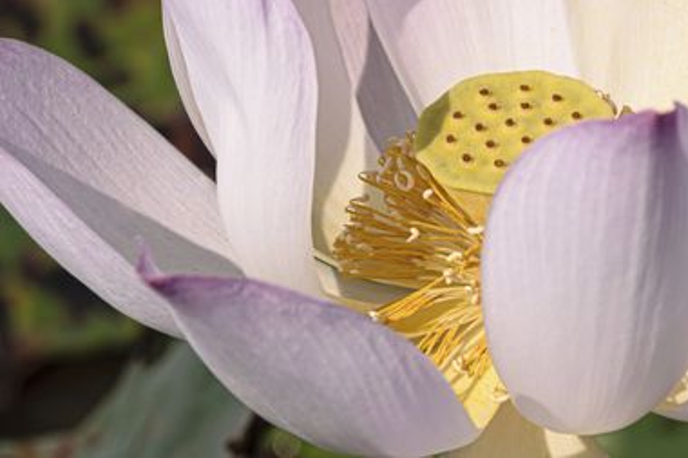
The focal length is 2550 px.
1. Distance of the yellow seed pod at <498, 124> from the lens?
That's 0.436 meters.
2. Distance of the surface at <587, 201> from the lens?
That's 0.347 meters.
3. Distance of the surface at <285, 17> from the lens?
That's 0.378 meters.
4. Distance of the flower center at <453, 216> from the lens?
That's 0.444 meters.
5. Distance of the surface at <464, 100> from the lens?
That's 0.444 meters.
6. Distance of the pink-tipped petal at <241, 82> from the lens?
That's 0.388 meters.
